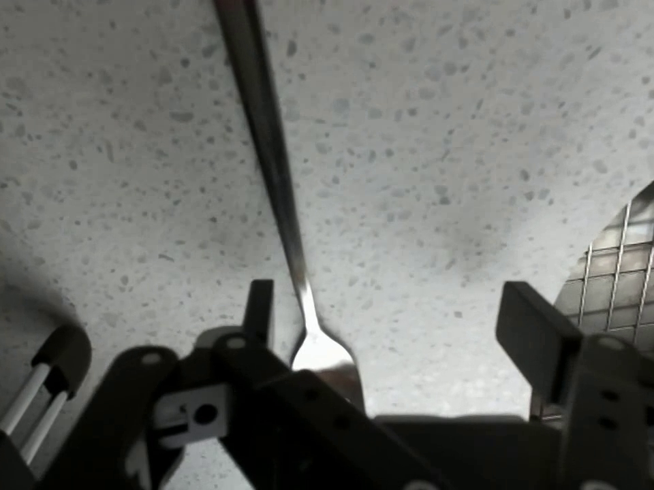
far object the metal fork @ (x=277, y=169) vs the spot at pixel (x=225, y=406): The metal fork @ (x=277, y=169).
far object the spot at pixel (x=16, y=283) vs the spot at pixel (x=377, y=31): The spot at pixel (x=16, y=283).
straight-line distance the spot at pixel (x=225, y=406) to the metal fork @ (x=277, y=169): 7.1 cm.
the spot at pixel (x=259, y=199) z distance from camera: 15.7 cm.
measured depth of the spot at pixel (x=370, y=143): 15.2 cm.
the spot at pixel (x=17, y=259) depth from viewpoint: 15.9 cm.
